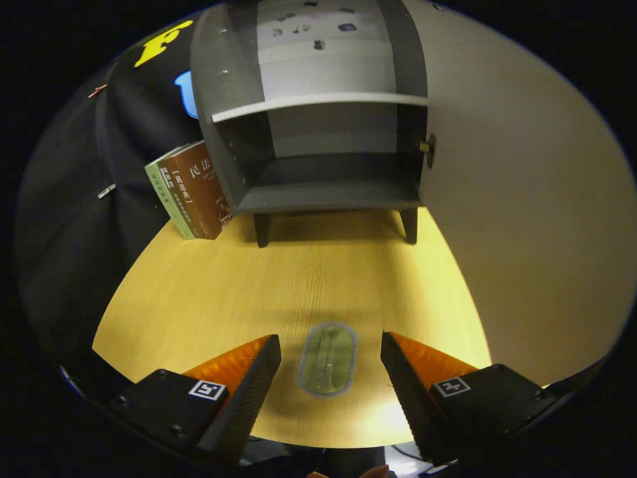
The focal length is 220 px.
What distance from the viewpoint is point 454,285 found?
12.57 inches

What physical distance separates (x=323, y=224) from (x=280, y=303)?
24.3cm

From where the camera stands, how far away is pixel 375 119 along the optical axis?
0.518 m

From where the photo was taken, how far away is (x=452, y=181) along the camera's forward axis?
220 mm

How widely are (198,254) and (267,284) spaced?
0.248 metres

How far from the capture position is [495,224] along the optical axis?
0.145 metres

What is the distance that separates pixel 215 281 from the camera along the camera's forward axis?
16.47 inches

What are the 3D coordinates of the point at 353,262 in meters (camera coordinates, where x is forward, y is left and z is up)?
(0.405, -0.067, -0.051)

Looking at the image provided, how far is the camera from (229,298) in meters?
0.379

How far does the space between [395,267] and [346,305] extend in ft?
0.407

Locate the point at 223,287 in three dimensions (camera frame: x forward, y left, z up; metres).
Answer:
(0.401, 0.192, -0.111)

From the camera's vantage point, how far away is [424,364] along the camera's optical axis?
8.2 cm

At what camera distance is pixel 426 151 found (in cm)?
28.2

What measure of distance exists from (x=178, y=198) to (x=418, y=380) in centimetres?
58.0

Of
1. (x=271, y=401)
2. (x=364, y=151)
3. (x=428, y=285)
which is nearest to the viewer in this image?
(x=271, y=401)

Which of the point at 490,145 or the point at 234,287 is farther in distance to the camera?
the point at 234,287

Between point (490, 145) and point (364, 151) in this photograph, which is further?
point (364, 151)

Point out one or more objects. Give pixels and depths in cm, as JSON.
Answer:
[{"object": "wooden table", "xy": [273, 279], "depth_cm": 40.3}, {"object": "grey cabinet", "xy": [326, 133], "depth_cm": 57.1}, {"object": "light shelf", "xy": [320, 98], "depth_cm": 25.4}]
